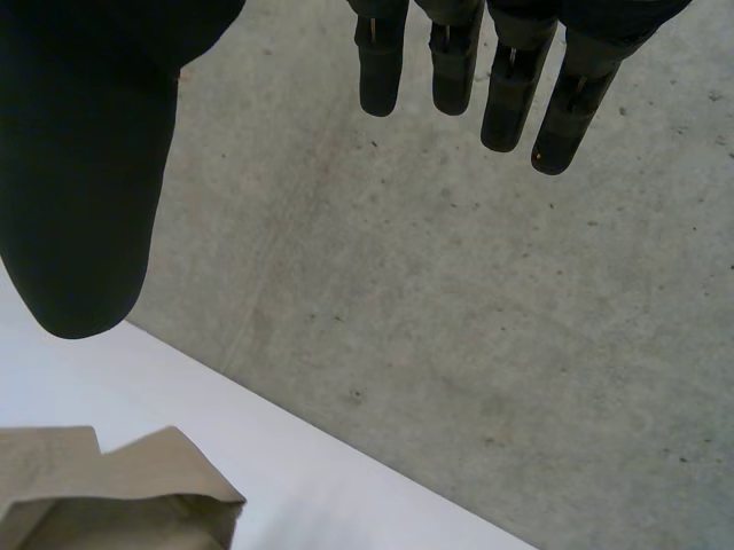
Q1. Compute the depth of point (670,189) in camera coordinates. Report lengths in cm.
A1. 58.5

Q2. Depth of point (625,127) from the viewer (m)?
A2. 0.591

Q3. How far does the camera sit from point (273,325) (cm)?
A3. 70.5

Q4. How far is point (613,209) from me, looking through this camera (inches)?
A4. 23.7

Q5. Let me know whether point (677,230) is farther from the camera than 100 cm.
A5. No.

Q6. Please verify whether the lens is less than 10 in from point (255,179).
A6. No.

